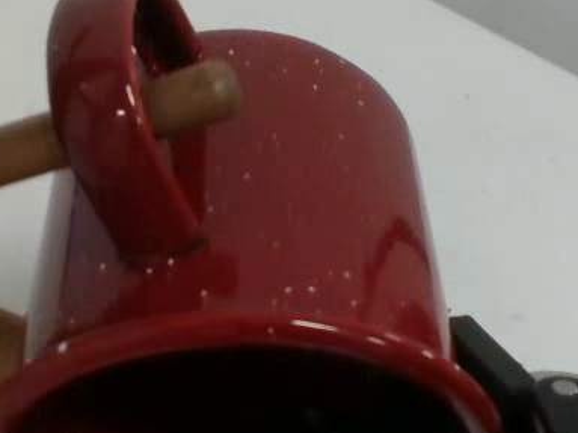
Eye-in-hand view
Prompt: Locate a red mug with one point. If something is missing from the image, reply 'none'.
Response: <258, 187>

